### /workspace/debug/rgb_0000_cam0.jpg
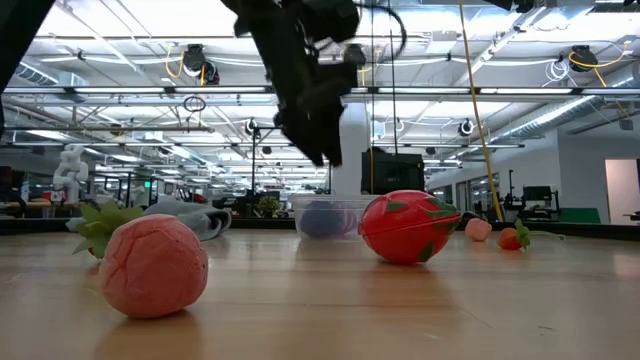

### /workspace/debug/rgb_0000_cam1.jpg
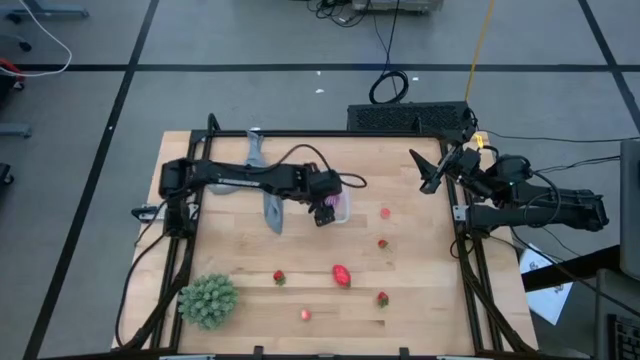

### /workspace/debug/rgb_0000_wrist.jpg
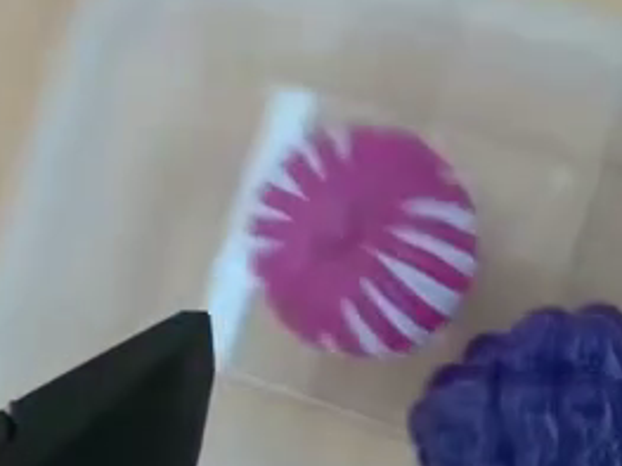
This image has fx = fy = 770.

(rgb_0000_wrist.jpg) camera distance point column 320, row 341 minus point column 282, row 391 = -1.3 inches
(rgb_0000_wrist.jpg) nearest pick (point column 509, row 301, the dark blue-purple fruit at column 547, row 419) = the dark blue-purple fruit at column 547, row 419
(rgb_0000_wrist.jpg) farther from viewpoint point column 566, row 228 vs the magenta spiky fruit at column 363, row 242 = point column 566, row 228
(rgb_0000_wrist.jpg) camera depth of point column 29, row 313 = 9.2 inches
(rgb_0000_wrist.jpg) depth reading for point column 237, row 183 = 8.7 inches
